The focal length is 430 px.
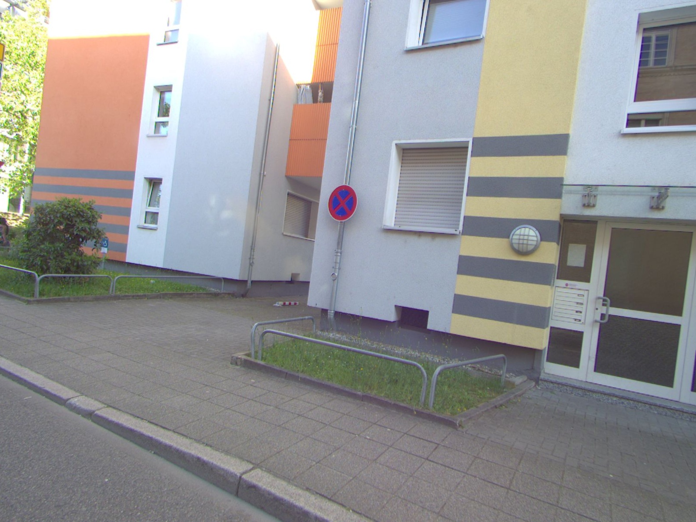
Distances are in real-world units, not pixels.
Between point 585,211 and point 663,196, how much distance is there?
0.82 metres

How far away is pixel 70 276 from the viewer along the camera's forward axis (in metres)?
8.98

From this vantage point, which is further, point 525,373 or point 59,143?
point 59,143

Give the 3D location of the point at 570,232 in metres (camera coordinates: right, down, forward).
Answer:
(3.11, -0.38, 6.02)

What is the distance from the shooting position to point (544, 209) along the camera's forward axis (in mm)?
5803

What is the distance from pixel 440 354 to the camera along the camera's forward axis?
6524 mm

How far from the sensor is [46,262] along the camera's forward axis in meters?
9.20

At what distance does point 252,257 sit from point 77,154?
8172mm

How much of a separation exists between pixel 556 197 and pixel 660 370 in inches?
96.4

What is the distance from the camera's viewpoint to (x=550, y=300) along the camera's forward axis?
5.70 metres

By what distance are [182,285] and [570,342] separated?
9302 millimetres

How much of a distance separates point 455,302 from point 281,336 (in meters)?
3.05

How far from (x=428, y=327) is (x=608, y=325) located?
2470 mm

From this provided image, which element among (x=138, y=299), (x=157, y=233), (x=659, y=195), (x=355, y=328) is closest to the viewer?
(x=659, y=195)

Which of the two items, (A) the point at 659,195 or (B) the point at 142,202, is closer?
(A) the point at 659,195

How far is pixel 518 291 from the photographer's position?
5.91 meters

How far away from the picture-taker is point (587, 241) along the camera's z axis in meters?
5.88

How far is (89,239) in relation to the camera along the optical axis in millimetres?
9386

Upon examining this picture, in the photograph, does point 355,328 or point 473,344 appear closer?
point 473,344

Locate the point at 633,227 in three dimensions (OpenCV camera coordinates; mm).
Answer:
(3737, -419, 5662)

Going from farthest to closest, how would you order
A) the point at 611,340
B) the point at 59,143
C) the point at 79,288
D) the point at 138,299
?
the point at 59,143, the point at 138,299, the point at 79,288, the point at 611,340

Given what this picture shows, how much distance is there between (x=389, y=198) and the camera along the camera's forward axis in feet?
22.8

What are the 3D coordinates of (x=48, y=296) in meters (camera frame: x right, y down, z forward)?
(-5.77, 0.66, 8.22)
